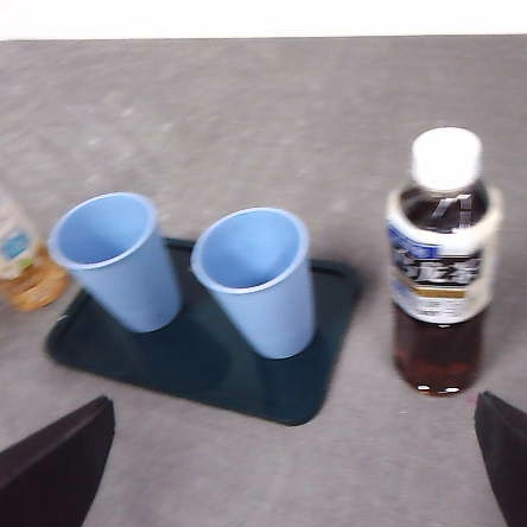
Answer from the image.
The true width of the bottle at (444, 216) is 6 centimeters.
